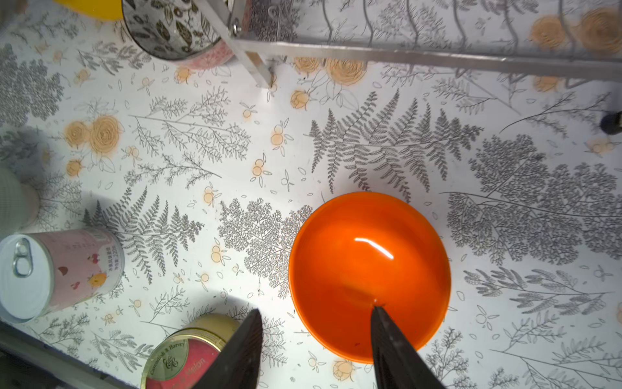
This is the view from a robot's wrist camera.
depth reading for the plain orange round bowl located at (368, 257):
19 cm
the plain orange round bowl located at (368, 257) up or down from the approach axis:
Down
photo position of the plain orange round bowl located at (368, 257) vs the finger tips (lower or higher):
Higher
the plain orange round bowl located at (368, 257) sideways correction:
Right 5 cm
